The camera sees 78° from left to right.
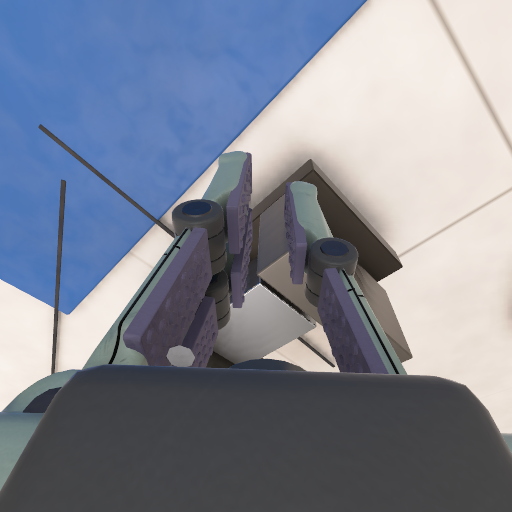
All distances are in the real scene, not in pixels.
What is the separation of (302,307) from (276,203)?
0.326 feet

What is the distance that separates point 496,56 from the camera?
11.25 inches

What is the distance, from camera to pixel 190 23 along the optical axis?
274mm

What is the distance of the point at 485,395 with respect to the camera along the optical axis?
616mm

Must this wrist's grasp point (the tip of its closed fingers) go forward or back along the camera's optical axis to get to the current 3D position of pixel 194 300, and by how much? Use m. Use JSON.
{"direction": "back", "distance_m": 0.050}

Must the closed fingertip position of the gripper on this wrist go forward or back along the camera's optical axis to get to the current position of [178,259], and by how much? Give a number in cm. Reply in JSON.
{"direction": "back", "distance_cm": 5.7}

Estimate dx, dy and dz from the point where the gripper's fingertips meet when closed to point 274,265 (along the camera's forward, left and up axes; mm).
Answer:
(99, -8, -22)

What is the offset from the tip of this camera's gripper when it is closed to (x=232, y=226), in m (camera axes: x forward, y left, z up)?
(-0.033, 0.012, -0.006)

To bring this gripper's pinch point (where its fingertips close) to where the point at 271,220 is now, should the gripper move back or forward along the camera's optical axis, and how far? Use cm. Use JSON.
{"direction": "forward", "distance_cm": 14.6}

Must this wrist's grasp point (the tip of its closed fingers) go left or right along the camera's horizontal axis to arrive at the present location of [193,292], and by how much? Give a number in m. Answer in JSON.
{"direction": "left", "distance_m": 0.021}

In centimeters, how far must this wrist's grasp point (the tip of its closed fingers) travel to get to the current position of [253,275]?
20.2

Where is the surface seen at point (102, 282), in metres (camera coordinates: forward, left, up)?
(0.476, 0.230, -0.040)

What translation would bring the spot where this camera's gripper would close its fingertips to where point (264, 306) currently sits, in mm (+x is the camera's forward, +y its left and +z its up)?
(199, -4, -68)

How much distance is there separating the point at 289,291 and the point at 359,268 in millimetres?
118

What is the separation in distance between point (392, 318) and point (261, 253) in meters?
0.157

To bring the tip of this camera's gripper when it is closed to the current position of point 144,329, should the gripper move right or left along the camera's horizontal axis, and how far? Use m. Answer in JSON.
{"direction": "left", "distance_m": 0.025}

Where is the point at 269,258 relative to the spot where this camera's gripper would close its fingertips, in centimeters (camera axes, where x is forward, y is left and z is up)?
(10.5, -0.5, -1.7)

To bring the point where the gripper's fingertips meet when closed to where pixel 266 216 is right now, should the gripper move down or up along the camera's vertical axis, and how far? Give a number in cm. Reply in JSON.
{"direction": "up", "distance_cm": 2.1}

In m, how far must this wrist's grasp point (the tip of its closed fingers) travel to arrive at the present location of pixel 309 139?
0.237

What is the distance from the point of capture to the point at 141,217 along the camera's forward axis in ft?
1.294
